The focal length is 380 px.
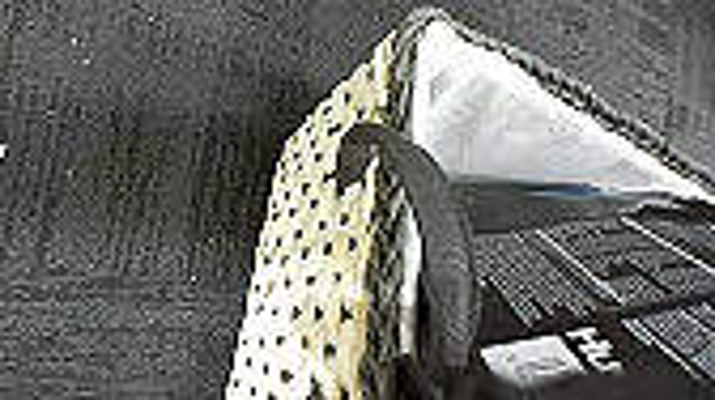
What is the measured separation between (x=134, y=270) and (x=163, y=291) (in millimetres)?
32

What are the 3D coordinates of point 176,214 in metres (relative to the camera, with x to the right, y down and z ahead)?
(-0.166, 0.004, 0.360)

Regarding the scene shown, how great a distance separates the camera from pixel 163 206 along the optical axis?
35.4 cm

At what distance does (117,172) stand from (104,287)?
101mm

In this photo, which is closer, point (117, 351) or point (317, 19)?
point (117, 351)

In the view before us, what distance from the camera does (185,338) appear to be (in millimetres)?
363

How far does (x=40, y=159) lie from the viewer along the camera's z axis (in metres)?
0.311

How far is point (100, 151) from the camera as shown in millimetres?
331

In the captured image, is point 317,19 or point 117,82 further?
point 317,19

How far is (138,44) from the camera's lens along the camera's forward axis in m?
0.345

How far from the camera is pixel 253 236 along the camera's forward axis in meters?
0.393

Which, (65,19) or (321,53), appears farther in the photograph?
(321,53)

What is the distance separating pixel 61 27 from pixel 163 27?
0.079m

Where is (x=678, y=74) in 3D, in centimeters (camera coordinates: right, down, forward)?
(71.8, -30.0, 83.4)

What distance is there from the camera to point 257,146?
0.396 metres

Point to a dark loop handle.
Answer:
[431, 236]

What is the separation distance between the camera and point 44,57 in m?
0.313

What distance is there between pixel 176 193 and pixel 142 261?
0.226ft
